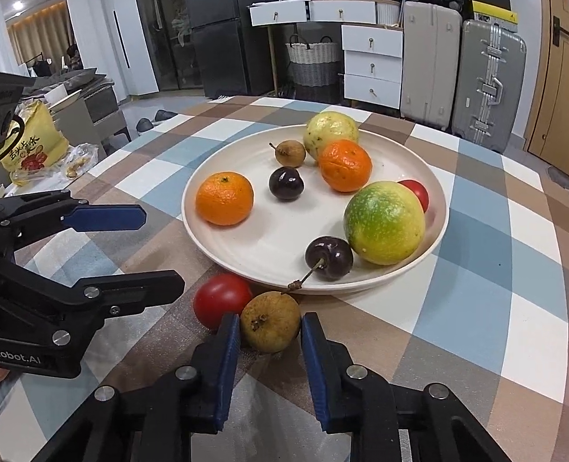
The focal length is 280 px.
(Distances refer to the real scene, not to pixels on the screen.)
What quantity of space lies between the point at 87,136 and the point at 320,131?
1390mm

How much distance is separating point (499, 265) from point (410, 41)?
62.13 inches

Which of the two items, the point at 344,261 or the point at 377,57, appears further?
the point at 377,57

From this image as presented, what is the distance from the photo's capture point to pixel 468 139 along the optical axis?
1291 millimetres

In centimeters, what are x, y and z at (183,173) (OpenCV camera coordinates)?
(-11.8, -7.0, 30.4)

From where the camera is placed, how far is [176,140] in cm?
38.4

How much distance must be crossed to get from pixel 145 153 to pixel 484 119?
5.364 feet

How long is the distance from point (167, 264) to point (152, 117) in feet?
8.10

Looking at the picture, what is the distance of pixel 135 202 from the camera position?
0.879 feet

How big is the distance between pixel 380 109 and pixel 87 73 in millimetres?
1951

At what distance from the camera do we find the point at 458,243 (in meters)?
0.19

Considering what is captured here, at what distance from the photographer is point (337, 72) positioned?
1704mm

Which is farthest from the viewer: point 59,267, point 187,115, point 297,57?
point 297,57

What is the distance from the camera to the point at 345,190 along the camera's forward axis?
230mm

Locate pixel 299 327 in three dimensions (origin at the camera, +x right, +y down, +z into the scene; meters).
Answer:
(0.008, 0.047, 0.129)

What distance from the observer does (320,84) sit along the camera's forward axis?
173.7 cm

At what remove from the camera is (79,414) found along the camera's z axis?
45 millimetres

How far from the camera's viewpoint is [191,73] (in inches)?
93.96

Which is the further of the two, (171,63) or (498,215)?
(171,63)

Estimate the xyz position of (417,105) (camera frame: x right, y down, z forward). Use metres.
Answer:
(0.820, -0.782, 1.414)

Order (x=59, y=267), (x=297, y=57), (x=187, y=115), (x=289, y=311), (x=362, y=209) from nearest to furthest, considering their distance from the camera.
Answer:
(x=289, y=311), (x=362, y=209), (x=59, y=267), (x=187, y=115), (x=297, y=57)

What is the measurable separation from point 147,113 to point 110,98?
3.004 ft

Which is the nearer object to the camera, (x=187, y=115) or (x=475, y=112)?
(x=187, y=115)
